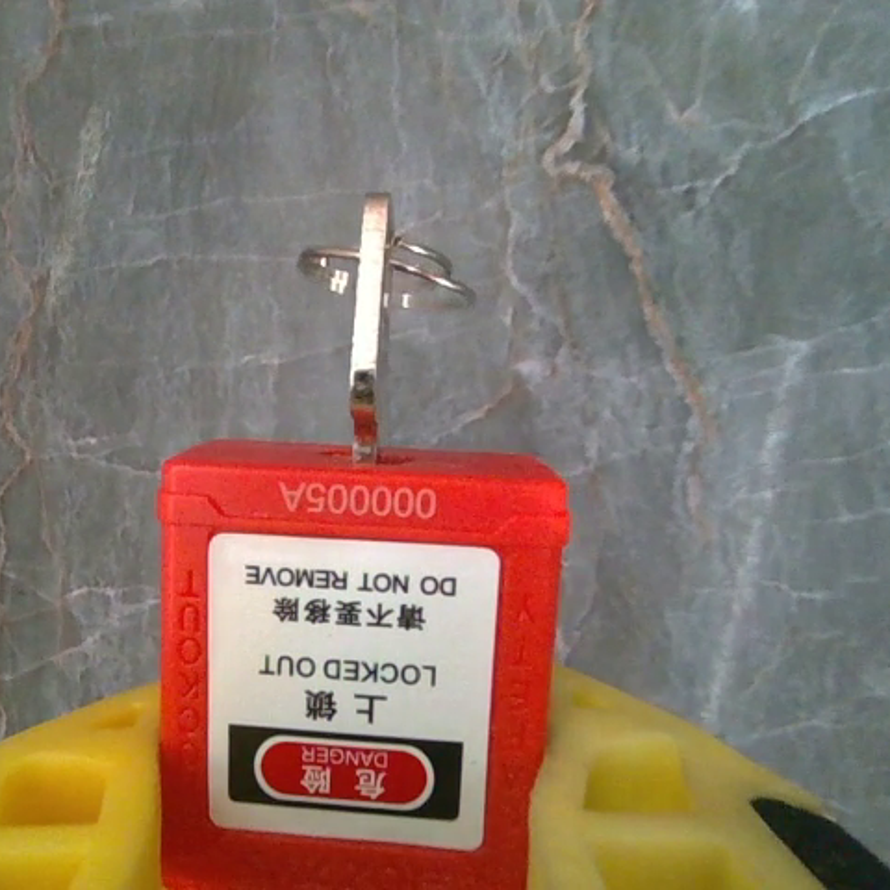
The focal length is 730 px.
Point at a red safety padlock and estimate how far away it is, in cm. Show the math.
Location: (360, 594)
Opposite edges: (164, 542), (566, 542)
Size in the image = 566 - 164 = 402 px
Physical size: about 3.7 cm
Depth = focal length * physical size / size in the image = 730 * 3.7 / 402 = 6.7 cm
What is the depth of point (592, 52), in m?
0.12
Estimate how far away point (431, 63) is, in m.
0.12
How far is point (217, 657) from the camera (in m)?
0.07
